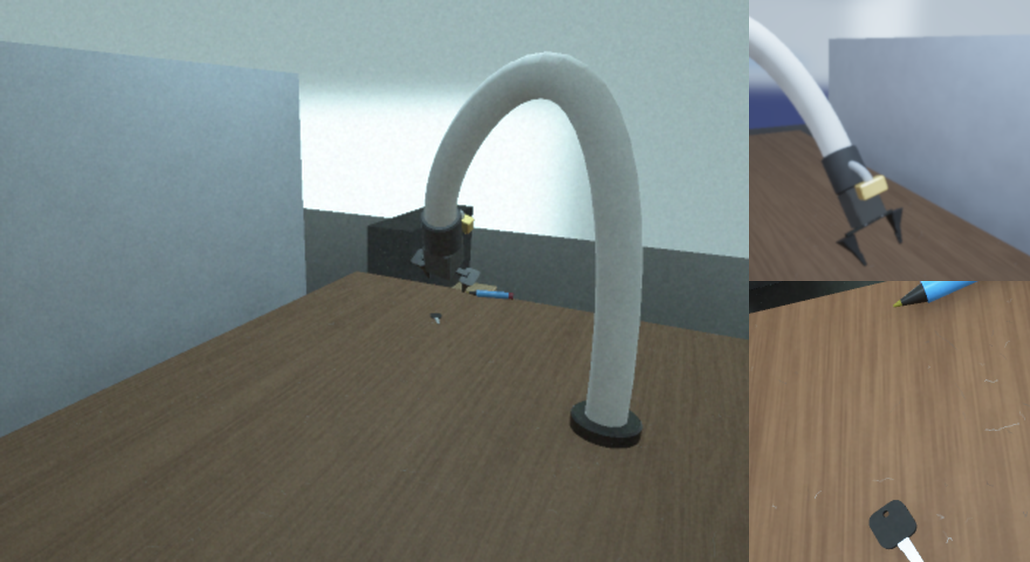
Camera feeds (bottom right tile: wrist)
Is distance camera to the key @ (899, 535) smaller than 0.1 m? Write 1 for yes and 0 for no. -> 0
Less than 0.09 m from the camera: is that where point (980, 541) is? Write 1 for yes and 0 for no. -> 0
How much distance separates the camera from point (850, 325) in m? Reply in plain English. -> Somewhere near 0.299 m.
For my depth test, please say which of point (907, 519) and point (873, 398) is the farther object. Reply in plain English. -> Point (873, 398) is the more distant one.
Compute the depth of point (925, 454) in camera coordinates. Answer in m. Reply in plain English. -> The depth is 0.228 m.
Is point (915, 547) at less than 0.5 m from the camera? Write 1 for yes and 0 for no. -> 1
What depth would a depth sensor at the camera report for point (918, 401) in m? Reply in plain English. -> Point (918, 401) sits about 0.248 m away.
